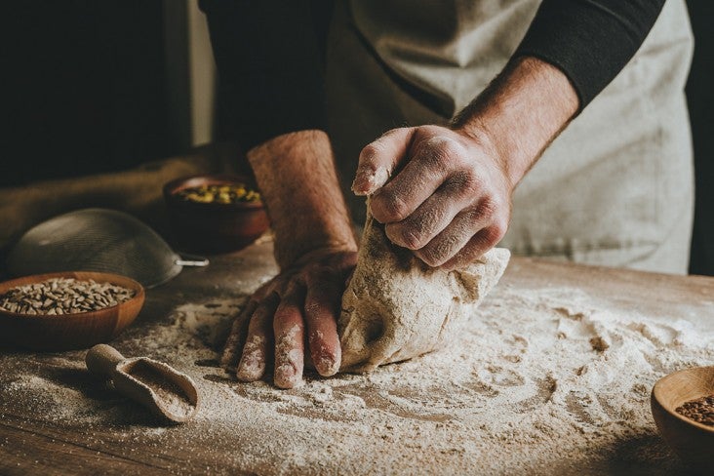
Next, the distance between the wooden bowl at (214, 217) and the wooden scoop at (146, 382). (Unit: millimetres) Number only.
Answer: 326
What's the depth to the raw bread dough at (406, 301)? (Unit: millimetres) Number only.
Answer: 813
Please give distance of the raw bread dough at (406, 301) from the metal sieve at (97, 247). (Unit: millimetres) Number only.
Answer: 348
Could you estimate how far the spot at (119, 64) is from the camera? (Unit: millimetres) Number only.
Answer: 1461
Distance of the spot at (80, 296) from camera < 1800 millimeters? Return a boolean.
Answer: true
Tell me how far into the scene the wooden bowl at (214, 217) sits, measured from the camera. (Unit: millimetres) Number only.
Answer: 1088
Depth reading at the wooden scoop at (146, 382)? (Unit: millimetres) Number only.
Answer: 790
